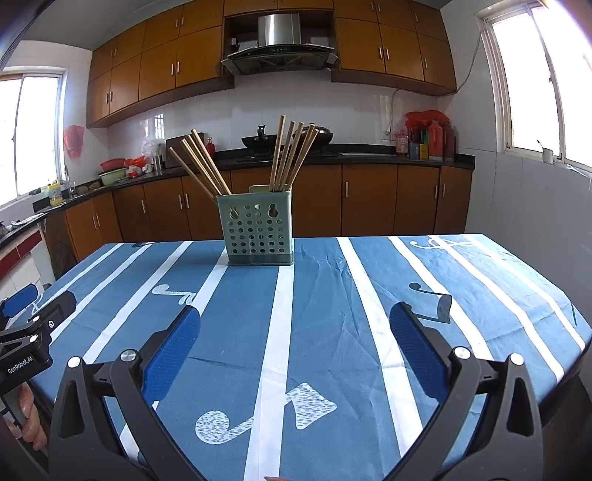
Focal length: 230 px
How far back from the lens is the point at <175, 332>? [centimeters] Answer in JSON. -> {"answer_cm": 8.5}
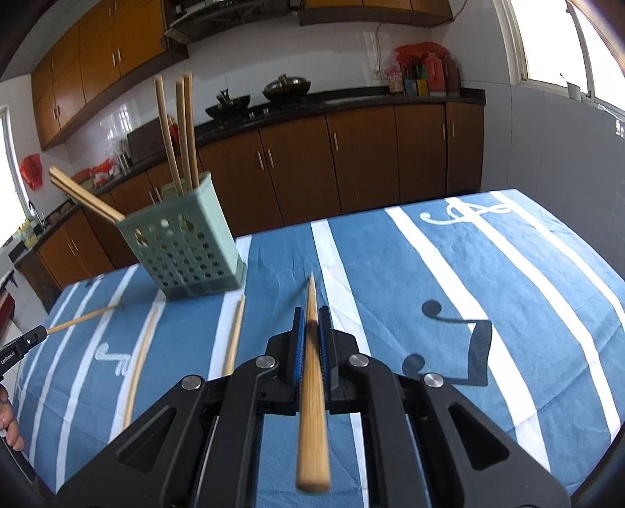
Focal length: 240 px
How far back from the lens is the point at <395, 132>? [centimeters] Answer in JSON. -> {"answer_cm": 126.6}
